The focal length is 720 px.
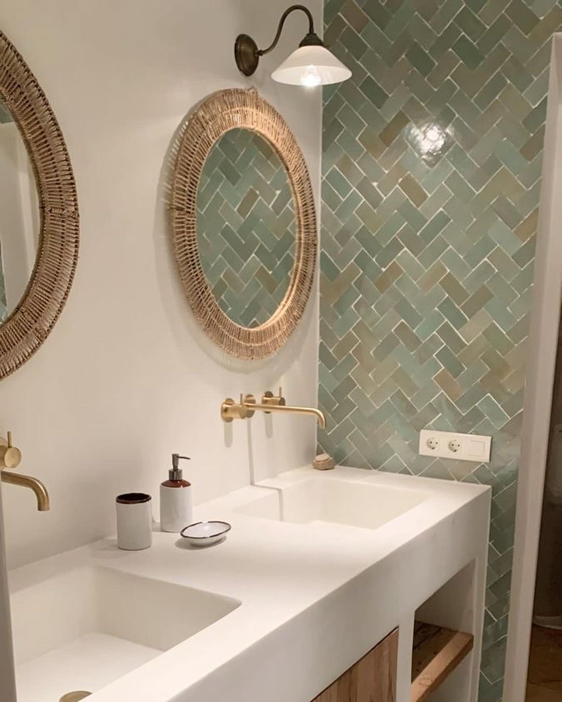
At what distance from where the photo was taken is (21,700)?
1196mm

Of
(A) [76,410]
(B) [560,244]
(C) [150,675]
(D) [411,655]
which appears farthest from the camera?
(B) [560,244]

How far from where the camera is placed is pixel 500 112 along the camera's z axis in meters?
2.08

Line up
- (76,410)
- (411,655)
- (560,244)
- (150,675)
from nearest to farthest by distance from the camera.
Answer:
1. (150,675)
2. (76,410)
3. (411,655)
4. (560,244)

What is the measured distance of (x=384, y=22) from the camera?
222cm

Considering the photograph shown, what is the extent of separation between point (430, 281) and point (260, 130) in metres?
0.68

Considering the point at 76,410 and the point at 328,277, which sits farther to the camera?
the point at 328,277

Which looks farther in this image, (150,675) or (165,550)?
(165,550)

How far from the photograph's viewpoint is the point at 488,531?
2.19 meters

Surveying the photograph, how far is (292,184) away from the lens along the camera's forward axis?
2.21m

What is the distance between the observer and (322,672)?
136 cm

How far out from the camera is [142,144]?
1.69 meters

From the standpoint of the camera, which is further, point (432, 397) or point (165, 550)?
point (432, 397)

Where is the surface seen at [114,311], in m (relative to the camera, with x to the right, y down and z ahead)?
(-0.38, -0.09, 1.64)

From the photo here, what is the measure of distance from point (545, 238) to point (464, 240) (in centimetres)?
24

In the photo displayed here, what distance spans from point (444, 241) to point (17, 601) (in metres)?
1.53

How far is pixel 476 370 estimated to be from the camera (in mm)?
2176

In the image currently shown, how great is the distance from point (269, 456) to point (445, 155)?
106 centimetres

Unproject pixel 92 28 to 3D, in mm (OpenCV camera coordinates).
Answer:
(-400, -685, 1532)

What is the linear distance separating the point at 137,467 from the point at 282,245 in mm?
847

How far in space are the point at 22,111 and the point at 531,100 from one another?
4.57 feet

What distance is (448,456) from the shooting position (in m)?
2.22

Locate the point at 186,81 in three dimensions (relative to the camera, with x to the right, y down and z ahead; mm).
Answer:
(-237, -675, 1810)
